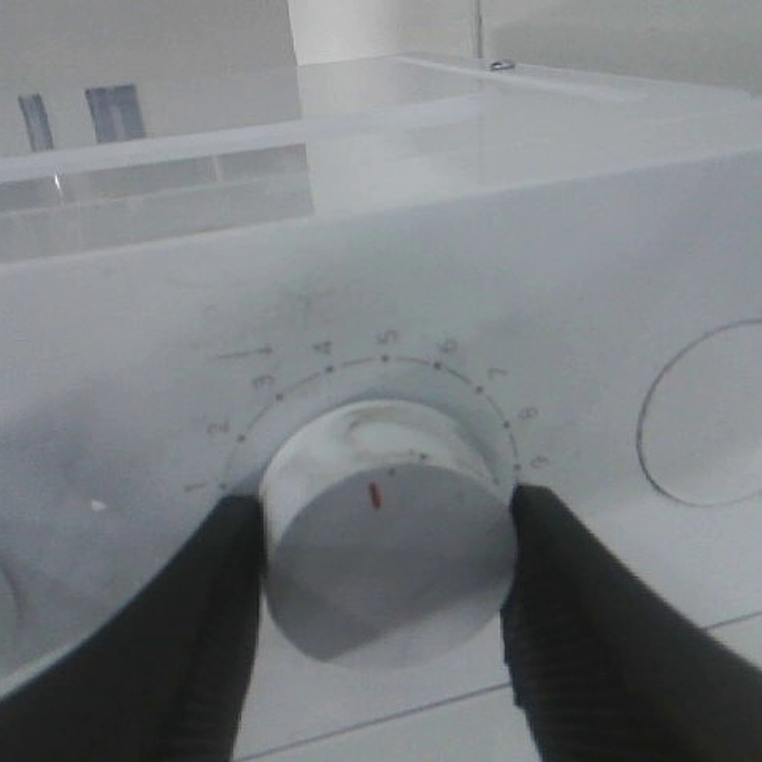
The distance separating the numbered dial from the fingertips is 1.4 centimetres.
